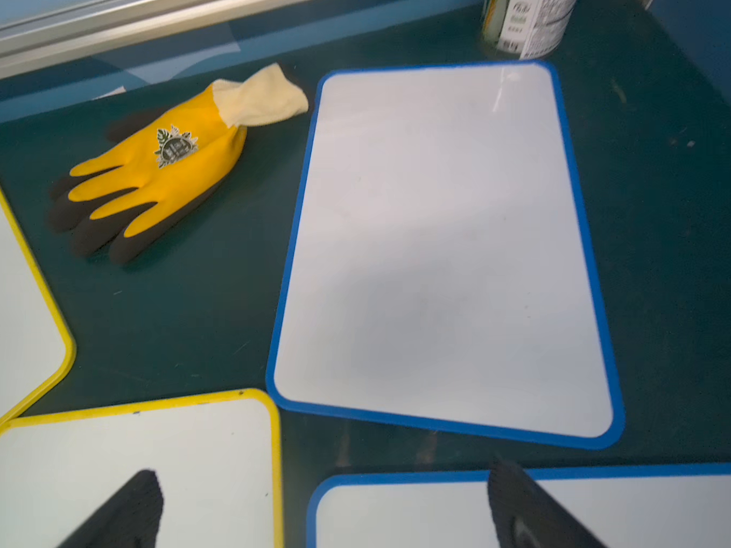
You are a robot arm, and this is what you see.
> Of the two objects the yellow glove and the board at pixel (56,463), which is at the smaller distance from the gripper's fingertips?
The board
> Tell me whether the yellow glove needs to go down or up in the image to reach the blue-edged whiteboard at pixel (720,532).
Down
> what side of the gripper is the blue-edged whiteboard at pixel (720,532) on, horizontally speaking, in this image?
Right
